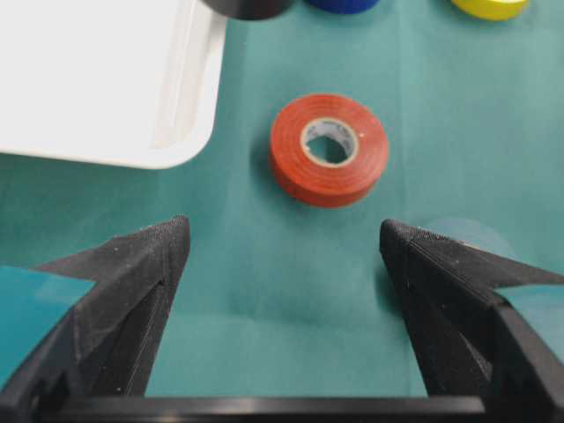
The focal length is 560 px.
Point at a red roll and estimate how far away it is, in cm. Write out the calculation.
Location: (322, 184)
Edges: (270, 151), (388, 151)
Apparent span = 388 - 270 = 118 px
Real span ~ 7.2 cm
Depth = focal length * real span / apparent span = 560 * 7.2 / 118 = 34.2 cm
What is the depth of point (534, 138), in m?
0.383
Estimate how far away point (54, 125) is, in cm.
34.0
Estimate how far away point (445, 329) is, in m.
0.133
